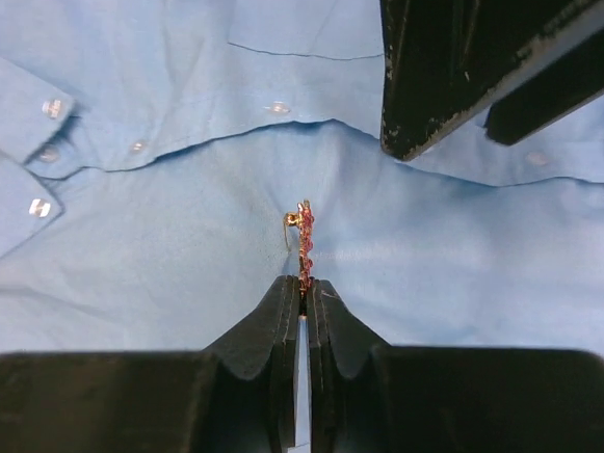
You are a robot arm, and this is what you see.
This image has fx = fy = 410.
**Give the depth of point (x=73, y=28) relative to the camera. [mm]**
244 mm

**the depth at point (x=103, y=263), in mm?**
240 mm

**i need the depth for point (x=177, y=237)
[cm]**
24.4 cm

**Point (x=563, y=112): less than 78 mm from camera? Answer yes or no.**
no

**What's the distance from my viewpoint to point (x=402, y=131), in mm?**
126 mm

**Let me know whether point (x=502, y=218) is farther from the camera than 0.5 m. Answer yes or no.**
no

